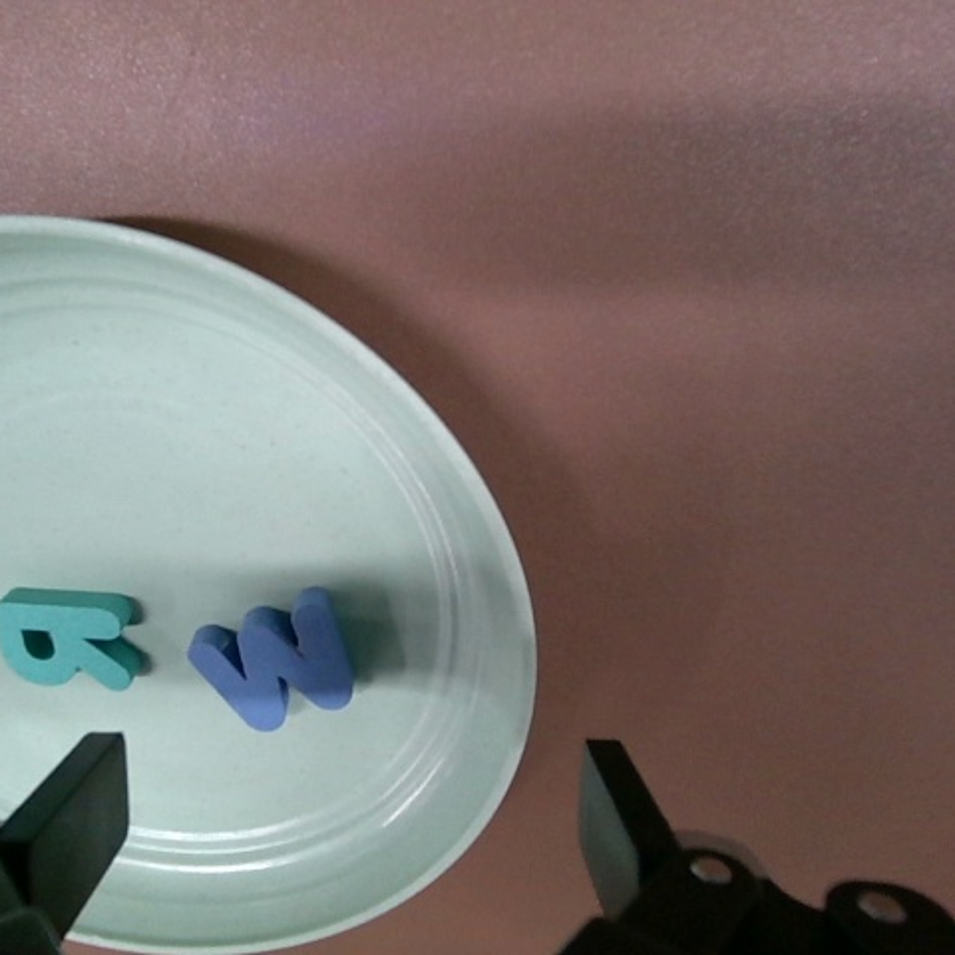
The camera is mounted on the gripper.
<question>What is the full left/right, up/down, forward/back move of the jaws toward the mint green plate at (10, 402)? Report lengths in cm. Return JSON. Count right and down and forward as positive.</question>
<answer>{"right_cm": -8.2, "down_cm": -8.0, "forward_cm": 2.2}</answer>
